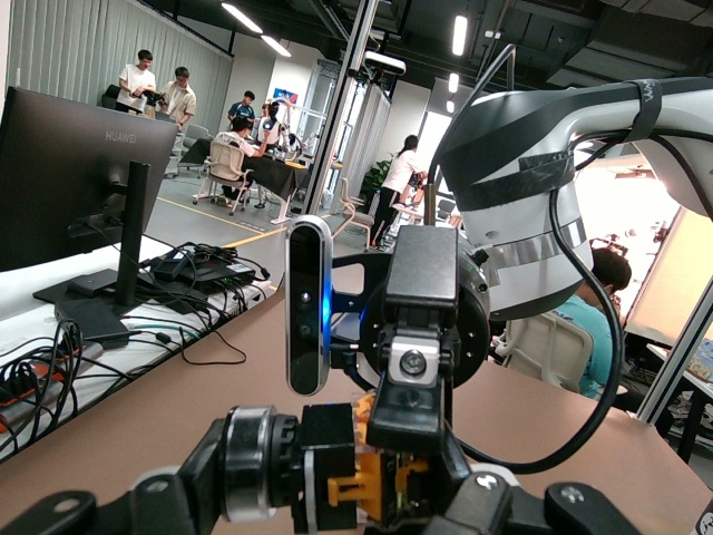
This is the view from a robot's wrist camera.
Query: How far back from the lens is the surface at (612, 434)? Roughly is fine.
Result: Around 115 cm
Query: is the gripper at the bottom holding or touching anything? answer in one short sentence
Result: no, it doesn't look like it's holding anything.
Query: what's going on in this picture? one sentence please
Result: a robot arm with a camera and black gripper parts sits over a brown table in a busy lab or office, with a huawei monitor and tangled cables on the left and several people in the background.
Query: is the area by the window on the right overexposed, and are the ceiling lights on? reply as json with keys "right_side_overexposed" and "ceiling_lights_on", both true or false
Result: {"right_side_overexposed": true, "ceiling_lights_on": true}
Query: What's the depth to the surface at (693, 507)? Roughly is fine.
Result: Around 92 cm
